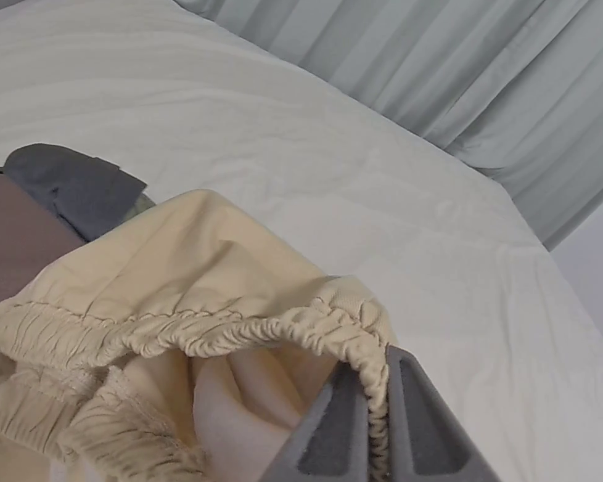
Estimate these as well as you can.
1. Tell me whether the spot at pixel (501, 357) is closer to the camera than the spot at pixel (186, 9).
Yep.
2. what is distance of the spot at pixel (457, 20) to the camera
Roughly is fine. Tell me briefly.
I'd say 897 mm.
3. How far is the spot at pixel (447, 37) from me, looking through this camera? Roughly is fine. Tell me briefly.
Maybe 960 mm.
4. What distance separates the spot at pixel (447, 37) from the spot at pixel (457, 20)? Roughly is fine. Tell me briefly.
roughly 79 mm
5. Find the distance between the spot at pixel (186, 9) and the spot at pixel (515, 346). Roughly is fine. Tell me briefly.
Around 1325 mm, point to point.
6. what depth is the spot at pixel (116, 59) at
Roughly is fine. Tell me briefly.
The spot at pixel (116, 59) sits about 514 mm away.
